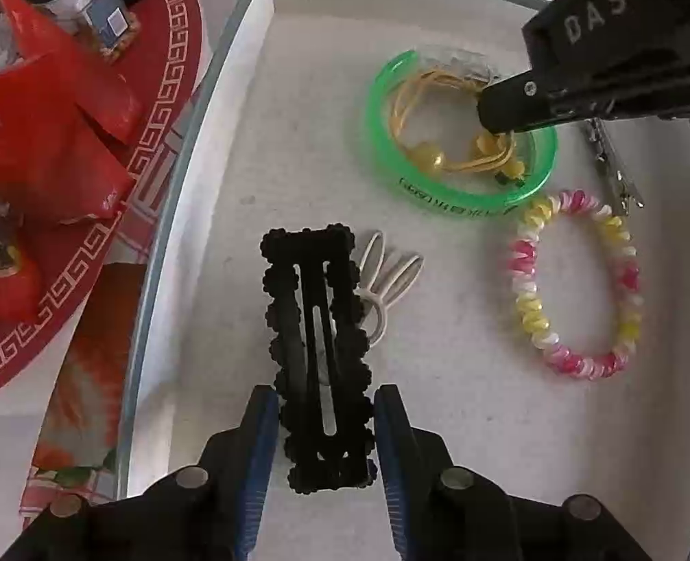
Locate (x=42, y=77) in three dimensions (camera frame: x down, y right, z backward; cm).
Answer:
(-12.7, -18.5, -19.0)

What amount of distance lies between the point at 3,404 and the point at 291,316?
0.40 m

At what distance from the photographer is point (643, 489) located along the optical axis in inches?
5.09

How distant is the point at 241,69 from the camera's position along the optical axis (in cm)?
15.0

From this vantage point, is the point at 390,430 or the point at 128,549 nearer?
the point at 128,549

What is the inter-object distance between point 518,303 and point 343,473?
0.273 ft

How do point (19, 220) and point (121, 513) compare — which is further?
point (19, 220)

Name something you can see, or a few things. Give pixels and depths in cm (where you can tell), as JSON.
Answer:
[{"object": "green bangle", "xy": [458, 198]}, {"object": "yellow cord bracelet", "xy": [448, 143]}, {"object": "black hair clip", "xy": [319, 356], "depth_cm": 12.6}]

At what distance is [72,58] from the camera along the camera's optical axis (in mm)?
269

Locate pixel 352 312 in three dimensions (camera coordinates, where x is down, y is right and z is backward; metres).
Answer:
(0.010, 0.002, -0.125)

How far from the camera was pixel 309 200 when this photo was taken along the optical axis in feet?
0.50

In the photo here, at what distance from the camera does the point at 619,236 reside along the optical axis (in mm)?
148

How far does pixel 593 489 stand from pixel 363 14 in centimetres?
22.7

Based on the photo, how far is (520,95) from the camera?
0.13 meters

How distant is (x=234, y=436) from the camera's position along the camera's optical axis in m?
0.09

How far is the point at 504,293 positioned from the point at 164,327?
0.12 meters

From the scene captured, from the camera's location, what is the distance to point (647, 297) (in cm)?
14.7

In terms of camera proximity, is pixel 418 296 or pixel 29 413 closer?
pixel 418 296
